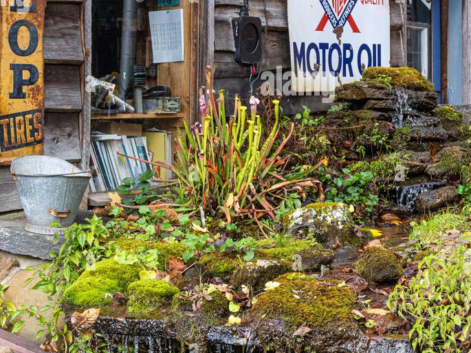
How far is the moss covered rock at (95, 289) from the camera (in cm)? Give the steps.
Endpoints: (68, 287), (120, 292)
Real size ≈ 26.1 cm
Size in pixels = sqrt((120 - 68)^2 + (292 - 287)^2) = 52 px
Focal length ≈ 930 px
Depth = focal length * real size / size in pixels = 930 * 26.1 / 52 = 466.8 cm
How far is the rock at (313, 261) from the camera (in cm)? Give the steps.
Endpoints: (292, 260), (333, 259)
Real size ≈ 21.5 cm
Size in pixels = sqrt((333 - 292)^2 + (260 - 259)^2) = 41 px
Depth = focal length * real size / size in pixels = 930 * 21.5 / 41 = 487.7 cm
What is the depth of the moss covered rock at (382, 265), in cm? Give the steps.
Endpoints: (356, 267), (402, 267)
Real size ≈ 23.0 cm
Size in pixels = 402 - 356 = 46 px
Depth = focal length * real size / size in pixels = 930 * 23.0 / 46 = 465.0 cm
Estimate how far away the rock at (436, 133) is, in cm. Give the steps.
Endpoints: (405, 133), (460, 134)
Real size ≈ 40.3 cm
Size in pixels = sqrt((460 - 405)^2 + (134 - 133)^2) = 55 px
Depth = focal length * real size / size in pixels = 930 * 40.3 / 55 = 681.4 cm
